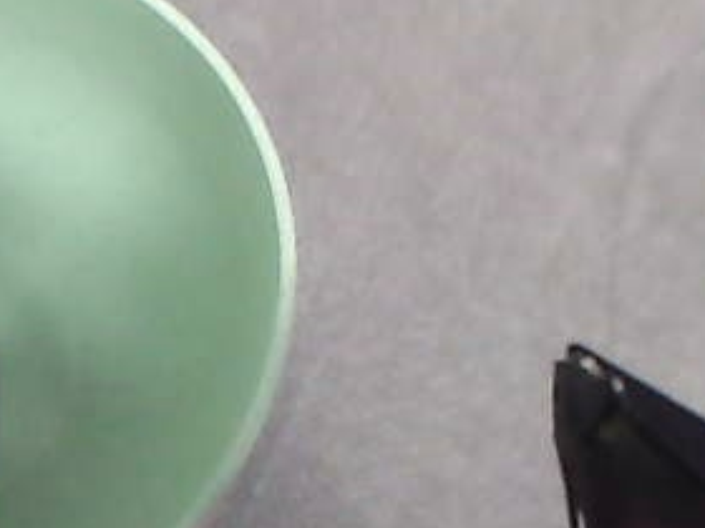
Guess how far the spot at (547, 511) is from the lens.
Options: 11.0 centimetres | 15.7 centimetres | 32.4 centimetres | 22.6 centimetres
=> 32.4 centimetres
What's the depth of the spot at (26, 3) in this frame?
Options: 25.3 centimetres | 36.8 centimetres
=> 25.3 centimetres
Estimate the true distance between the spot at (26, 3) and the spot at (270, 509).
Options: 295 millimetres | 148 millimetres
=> 148 millimetres
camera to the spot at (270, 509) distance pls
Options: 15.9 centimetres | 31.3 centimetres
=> 31.3 centimetres
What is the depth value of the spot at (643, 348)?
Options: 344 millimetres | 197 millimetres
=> 344 millimetres
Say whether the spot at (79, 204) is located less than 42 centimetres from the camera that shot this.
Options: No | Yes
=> Yes
